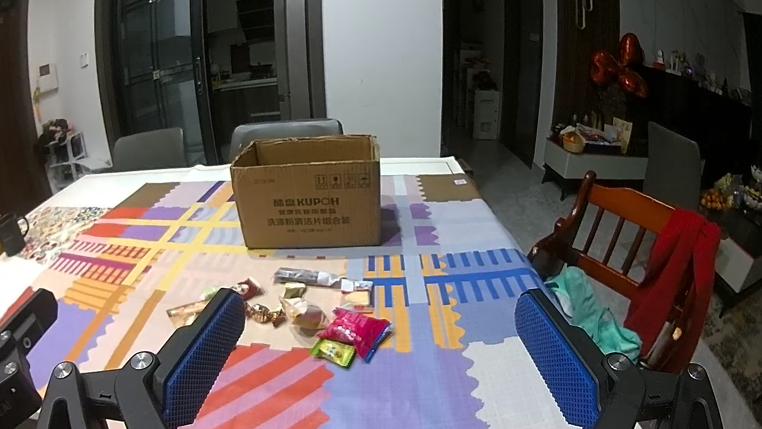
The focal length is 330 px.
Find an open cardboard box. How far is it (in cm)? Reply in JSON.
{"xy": [308, 192], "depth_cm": 48.6}
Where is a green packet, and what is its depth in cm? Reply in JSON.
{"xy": [333, 352], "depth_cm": 32.7}
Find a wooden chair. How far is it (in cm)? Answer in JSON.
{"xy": [626, 205], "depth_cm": 55.4}
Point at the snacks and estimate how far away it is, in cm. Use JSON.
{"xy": [305, 313], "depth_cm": 34.9}
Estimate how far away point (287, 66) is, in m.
1.735
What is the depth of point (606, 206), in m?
0.596
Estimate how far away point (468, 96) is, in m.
3.689
